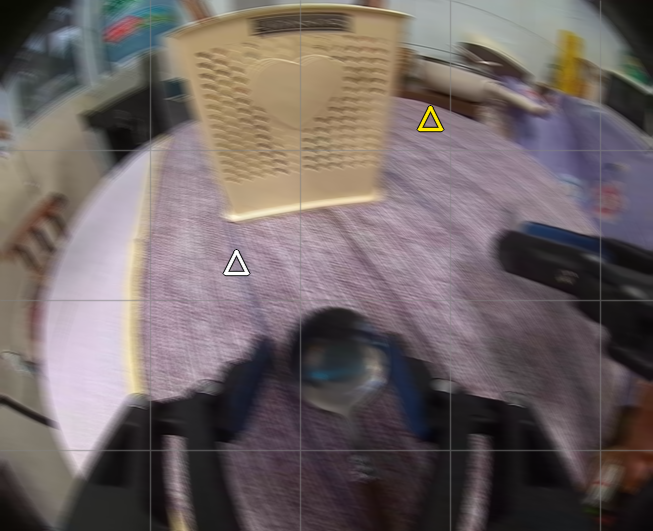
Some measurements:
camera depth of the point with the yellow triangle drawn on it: 37.6 centimetres
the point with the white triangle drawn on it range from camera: 16.2 centimetres
